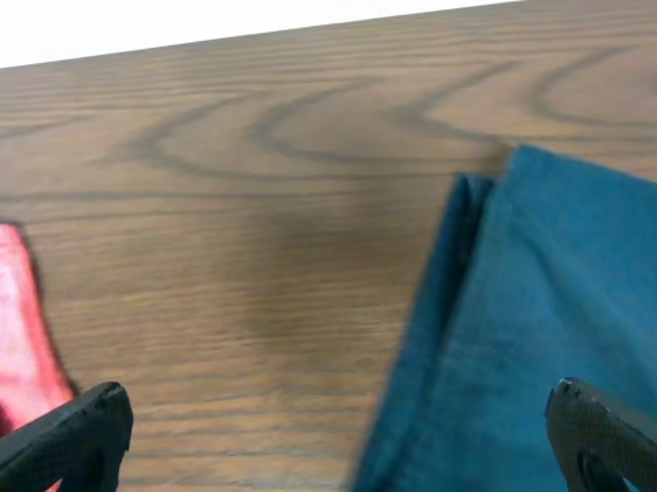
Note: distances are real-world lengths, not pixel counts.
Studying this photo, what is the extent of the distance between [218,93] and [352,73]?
10.5cm

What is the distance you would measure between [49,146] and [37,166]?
17 mm

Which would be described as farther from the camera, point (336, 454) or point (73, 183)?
point (73, 183)

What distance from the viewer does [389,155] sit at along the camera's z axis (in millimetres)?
313

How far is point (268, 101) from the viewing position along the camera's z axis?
1.109ft

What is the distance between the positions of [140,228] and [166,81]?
12.8cm

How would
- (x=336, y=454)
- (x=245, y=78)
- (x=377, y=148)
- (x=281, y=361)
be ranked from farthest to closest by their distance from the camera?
(x=245, y=78), (x=377, y=148), (x=281, y=361), (x=336, y=454)

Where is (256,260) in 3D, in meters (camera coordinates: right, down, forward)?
(-0.046, 0.009, 0.289)

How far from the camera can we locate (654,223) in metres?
0.281

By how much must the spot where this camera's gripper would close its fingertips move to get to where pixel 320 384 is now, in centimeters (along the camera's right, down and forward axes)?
(-0.6, 4.6, 16.2)

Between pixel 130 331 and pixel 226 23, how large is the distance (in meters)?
0.247

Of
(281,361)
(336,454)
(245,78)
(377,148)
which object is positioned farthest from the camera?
(245,78)

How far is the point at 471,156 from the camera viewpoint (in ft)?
1.014

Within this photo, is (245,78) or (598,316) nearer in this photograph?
(598,316)

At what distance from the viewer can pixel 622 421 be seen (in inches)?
2.80

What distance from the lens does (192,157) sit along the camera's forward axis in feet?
1.059

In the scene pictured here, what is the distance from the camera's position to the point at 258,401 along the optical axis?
255mm

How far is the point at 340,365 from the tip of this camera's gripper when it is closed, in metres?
0.169

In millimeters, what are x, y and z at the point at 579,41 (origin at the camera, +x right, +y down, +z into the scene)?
(198, -162, 343)

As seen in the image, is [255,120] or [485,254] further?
[255,120]

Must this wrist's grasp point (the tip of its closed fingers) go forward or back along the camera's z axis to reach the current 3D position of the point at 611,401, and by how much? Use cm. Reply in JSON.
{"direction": "back", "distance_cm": 1.8}

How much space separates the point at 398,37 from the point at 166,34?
0.614 ft

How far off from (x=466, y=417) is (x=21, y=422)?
24.7 cm

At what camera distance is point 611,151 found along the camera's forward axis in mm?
304

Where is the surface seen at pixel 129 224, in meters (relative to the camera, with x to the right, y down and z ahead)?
(-0.135, -0.014, 0.305)

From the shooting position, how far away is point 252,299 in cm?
27.9

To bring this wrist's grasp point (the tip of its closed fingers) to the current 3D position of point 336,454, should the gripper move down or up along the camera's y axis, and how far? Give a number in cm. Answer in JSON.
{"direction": "down", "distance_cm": 8.0}
